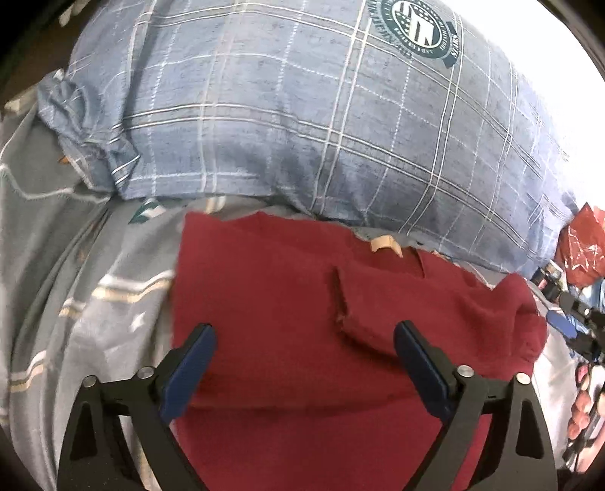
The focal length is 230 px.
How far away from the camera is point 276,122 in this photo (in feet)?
0.733

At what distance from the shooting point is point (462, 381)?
57 millimetres

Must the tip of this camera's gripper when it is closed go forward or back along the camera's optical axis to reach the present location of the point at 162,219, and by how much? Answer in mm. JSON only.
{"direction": "forward", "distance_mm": 44}

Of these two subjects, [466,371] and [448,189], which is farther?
[448,189]

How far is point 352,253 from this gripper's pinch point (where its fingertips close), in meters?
0.127

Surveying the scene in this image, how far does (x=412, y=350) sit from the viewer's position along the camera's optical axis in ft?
0.280

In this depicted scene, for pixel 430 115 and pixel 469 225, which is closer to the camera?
pixel 430 115

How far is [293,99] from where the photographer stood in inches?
8.39

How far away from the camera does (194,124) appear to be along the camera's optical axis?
0.209 meters

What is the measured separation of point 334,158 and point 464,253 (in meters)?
0.294

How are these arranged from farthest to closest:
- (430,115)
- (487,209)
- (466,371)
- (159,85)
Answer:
(487,209), (430,115), (159,85), (466,371)

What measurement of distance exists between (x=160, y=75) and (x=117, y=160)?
0.372 feet

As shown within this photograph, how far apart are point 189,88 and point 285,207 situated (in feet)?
0.616

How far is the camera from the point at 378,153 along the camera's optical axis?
25.3cm

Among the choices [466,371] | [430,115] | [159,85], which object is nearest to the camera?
[466,371]

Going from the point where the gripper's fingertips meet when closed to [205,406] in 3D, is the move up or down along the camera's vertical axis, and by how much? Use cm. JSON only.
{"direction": "down", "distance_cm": 4.9}

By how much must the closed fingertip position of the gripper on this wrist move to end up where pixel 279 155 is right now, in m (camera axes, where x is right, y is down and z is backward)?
(-0.025, -0.140, -0.113)

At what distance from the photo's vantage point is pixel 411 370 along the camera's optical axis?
8.4 centimetres

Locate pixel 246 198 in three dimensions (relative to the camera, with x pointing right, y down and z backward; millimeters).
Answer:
(-66, -61, -266)

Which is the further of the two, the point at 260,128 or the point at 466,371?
the point at 260,128

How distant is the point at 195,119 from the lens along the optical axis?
207 millimetres

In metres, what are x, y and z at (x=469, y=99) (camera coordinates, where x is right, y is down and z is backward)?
(0.237, -0.215, -0.215)

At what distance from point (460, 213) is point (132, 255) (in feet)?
1.364

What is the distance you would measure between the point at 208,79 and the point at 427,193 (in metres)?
0.310

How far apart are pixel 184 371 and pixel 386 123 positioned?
0.293 meters

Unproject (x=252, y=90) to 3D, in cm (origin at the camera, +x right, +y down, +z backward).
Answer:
(-5.4, -17.1, -20.1)

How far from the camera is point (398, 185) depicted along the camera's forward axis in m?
0.276
